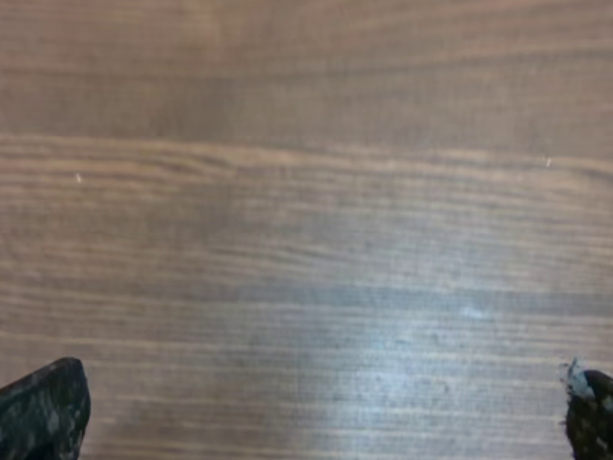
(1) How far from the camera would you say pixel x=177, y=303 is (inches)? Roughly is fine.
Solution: 9
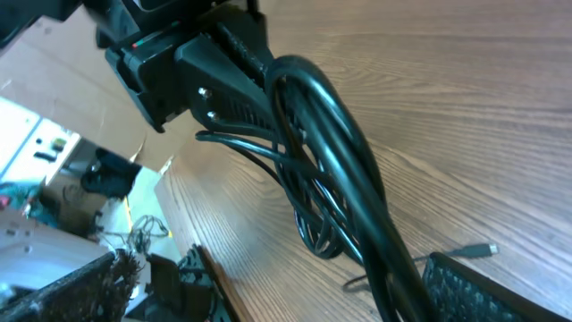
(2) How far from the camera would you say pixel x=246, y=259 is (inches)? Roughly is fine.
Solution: 21
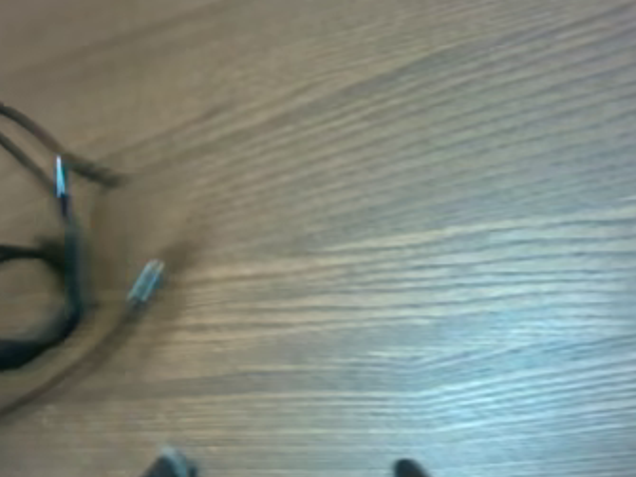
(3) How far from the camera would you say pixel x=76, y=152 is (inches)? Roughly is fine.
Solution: 19
